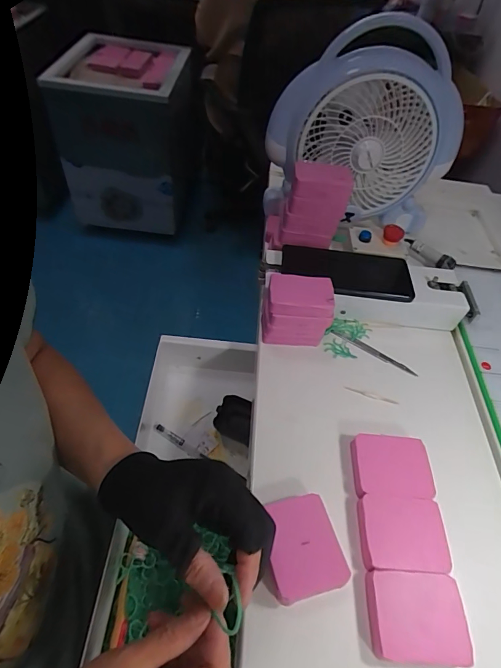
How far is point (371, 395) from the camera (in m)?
0.43
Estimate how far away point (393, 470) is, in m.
0.36
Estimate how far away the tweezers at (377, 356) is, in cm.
47.6
